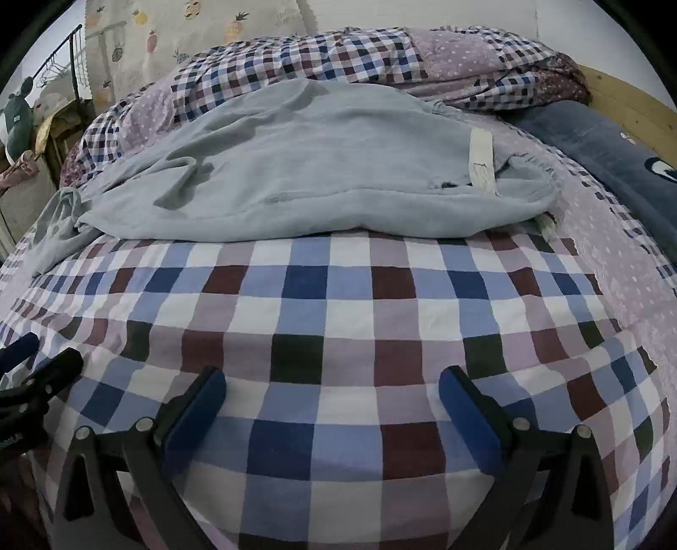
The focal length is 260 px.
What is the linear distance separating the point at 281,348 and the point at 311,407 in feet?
0.107

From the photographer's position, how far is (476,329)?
0.421 feet

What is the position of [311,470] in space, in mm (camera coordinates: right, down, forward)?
(-9, 68, 83)

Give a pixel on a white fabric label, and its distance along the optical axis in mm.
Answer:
(480, 158), 202 mm

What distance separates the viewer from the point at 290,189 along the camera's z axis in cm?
18.9

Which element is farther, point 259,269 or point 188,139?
point 188,139

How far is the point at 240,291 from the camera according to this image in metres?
0.144

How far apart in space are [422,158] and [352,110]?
16.0 centimetres

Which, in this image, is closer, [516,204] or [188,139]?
[516,204]

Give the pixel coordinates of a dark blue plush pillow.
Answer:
(593,140)

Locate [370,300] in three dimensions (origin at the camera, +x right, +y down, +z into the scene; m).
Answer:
(0.020, 0.004, 0.140)

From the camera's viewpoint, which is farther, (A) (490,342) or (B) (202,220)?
(B) (202,220)

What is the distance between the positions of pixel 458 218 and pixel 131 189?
39.2 cm

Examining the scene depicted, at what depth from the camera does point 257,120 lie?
0.318m

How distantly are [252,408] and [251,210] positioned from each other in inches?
5.35

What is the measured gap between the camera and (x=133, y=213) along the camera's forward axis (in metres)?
0.215

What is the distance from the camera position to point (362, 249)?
0.164m

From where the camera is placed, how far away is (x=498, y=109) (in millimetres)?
510

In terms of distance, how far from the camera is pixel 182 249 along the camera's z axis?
16.9 cm
